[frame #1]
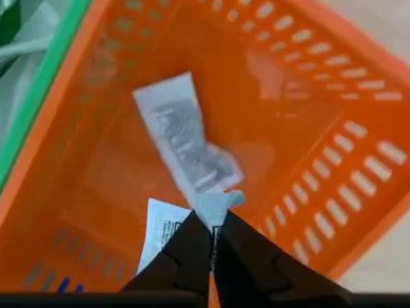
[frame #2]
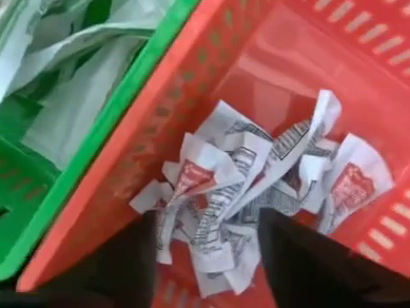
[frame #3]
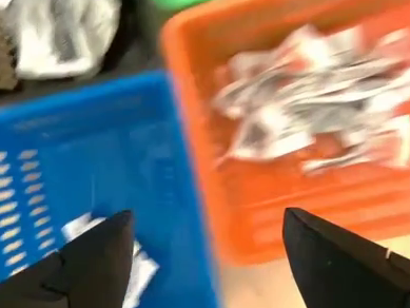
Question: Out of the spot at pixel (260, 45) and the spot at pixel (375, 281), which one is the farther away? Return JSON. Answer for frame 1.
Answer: {"value": "spot at pixel (375, 281)"}

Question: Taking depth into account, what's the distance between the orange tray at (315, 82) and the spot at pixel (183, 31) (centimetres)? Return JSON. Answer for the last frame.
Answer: {"value_cm": 7.2}

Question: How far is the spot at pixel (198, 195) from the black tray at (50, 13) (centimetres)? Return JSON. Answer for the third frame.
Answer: {"value_cm": 12.7}

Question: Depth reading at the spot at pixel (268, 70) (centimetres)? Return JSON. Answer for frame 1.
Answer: {"value_cm": 15.2}

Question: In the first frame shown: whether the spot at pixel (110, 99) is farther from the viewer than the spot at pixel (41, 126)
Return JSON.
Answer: {"value": true}

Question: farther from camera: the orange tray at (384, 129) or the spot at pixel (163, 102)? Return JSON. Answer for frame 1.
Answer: {"value": "spot at pixel (163, 102)"}

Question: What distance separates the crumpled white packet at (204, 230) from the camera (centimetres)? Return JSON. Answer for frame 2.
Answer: {"value_cm": 13.2}

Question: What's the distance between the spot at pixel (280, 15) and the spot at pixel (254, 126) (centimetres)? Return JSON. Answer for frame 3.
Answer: {"value_cm": 5.6}

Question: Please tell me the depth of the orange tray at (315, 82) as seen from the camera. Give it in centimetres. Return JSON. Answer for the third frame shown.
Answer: {"value_cm": 17.6}

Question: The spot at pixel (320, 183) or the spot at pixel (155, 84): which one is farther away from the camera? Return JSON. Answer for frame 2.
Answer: {"value": "spot at pixel (320, 183)"}

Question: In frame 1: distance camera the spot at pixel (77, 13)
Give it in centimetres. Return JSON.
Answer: {"value_cm": 9.3}

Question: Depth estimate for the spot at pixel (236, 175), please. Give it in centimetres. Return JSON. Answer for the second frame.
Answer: {"value_cm": 12.9}

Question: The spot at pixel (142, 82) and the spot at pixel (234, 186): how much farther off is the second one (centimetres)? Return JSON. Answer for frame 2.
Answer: {"value_cm": 3.6}

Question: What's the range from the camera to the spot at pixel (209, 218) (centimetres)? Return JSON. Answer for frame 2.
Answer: {"value_cm": 13.1}

